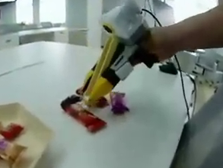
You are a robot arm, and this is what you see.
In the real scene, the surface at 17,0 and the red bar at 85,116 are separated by 6.913 meters, point to point.
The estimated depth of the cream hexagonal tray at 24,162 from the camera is 0.171 meters.
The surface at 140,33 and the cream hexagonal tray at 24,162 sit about 0.286 meters from each other.
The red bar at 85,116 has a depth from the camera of 0.284 meters.
